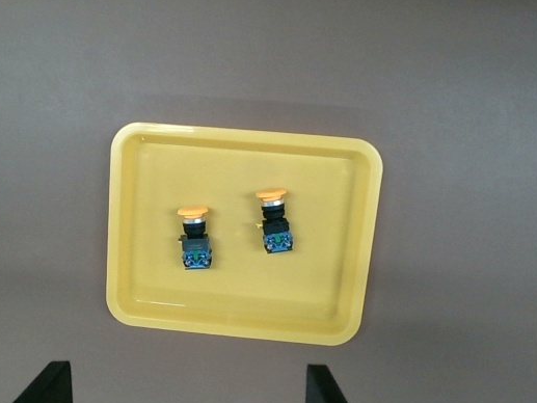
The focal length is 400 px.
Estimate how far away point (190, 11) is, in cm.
49.4
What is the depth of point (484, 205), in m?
0.506
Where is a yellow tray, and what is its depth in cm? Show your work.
Position in the image: (301, 294)
Endpoints: (109, 220), (371, 244)
Size in the image = sqrt((371 - 109)^2 + (244 - 220)^2) = 263 px
Physical size: about 33.1 cm
Distance from the camera = focal length * physical size / size in the image = 400 * 33.1 / 263 = 50.3 cm
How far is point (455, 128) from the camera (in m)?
0.494
